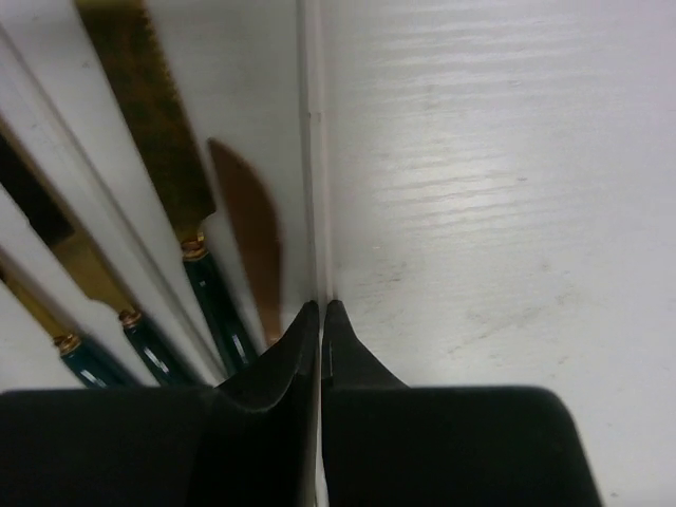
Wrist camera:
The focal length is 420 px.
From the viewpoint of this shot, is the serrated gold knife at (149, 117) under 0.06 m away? no
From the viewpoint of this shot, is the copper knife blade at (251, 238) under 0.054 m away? no
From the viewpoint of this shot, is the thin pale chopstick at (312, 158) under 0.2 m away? yes
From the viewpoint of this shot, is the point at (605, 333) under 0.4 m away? yes
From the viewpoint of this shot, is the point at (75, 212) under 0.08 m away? no
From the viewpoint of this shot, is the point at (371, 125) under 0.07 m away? no
